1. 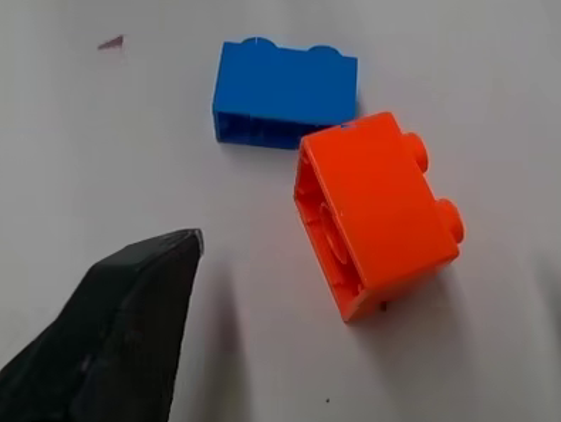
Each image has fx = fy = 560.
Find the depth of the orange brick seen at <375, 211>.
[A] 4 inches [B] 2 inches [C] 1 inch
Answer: [A]
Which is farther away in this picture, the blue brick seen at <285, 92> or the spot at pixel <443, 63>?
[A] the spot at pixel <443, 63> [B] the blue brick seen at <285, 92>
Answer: [A]
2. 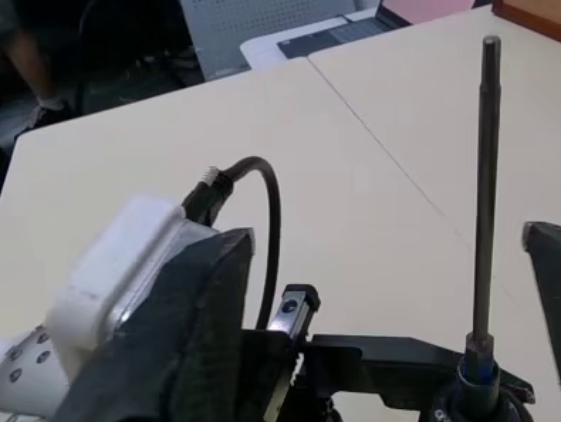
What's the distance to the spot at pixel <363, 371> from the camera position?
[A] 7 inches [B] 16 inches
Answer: [A]
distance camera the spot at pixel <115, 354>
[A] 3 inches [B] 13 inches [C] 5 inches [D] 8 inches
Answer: [A]
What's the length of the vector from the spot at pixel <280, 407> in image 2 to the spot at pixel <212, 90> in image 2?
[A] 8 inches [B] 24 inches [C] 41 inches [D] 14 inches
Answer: [B]
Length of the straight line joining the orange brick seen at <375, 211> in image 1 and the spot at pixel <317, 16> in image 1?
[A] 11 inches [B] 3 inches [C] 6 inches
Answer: [B]
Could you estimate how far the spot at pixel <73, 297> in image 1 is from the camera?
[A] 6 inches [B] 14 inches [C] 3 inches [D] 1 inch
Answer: [C]
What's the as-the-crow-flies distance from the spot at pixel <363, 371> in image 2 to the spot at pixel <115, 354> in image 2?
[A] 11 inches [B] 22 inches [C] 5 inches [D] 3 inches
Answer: [C]
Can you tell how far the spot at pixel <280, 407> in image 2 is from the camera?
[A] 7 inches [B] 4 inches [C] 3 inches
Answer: [A]
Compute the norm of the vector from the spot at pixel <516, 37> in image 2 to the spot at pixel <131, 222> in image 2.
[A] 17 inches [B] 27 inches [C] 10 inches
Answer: [B]
